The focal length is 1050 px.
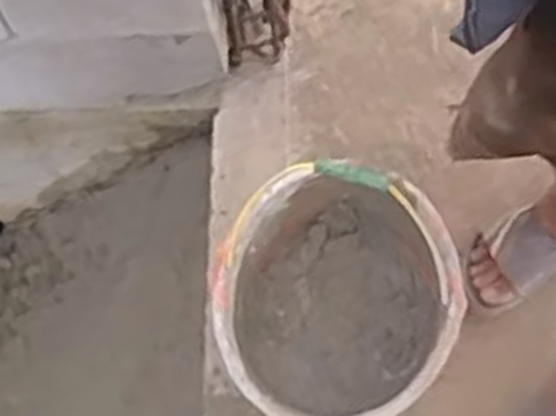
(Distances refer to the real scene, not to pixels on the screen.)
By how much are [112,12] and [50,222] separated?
0.73m

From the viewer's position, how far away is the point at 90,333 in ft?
6.00

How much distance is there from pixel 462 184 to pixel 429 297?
0.23 meters

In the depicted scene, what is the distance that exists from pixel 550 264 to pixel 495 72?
581mm

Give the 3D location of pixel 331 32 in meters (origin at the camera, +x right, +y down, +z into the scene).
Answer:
(0.084, -0.279, 1.641)

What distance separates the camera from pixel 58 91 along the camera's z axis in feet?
5.03

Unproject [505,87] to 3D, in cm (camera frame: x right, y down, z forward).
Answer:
(18.7, -9.9, 84.5)

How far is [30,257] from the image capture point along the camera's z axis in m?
2.00

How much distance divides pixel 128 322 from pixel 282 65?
49.8 centimetres

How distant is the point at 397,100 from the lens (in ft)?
5.16

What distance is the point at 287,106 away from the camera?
1582mm

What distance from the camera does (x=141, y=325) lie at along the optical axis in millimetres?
1729

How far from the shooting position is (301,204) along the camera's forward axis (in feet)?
4.49

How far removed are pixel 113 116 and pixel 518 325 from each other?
2.251 feet

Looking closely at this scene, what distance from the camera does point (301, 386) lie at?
1321 mm

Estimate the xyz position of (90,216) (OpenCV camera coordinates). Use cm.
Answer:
(-33.1, 1.2, 190.1)

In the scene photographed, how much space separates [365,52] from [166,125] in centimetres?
33.5

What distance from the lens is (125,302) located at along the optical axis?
1773 mm
